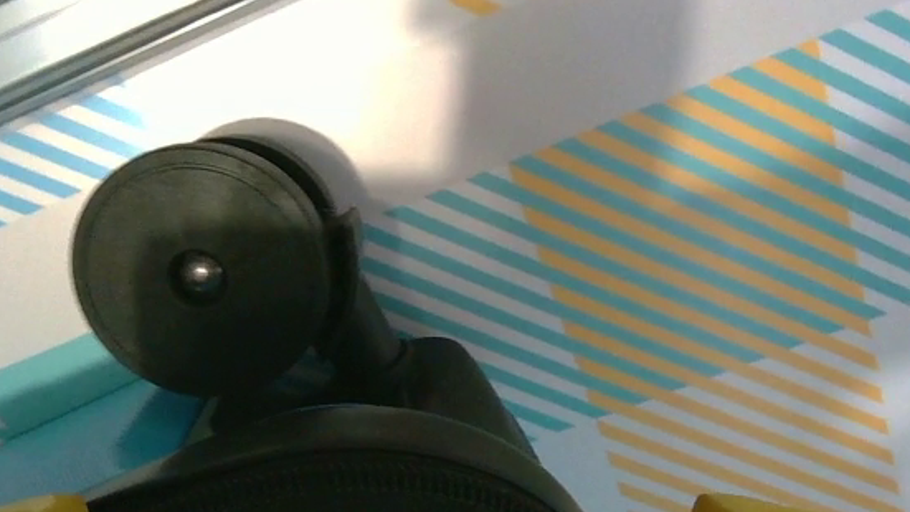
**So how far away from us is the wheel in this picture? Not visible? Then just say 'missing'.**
5.7 in from the camera.

